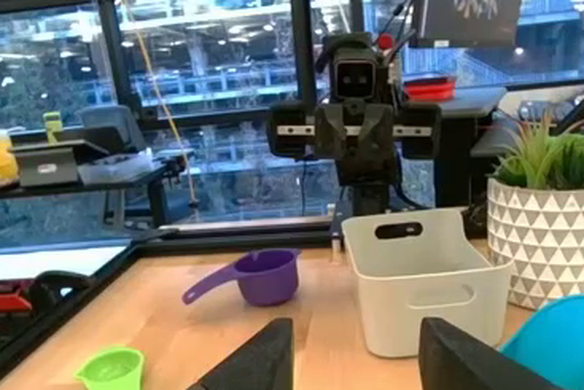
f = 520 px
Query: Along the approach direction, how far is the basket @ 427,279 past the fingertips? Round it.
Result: 0.29 meters
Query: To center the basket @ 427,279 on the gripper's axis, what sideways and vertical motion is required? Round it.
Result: Right: 0.09 meters, then down: 0.11 meters
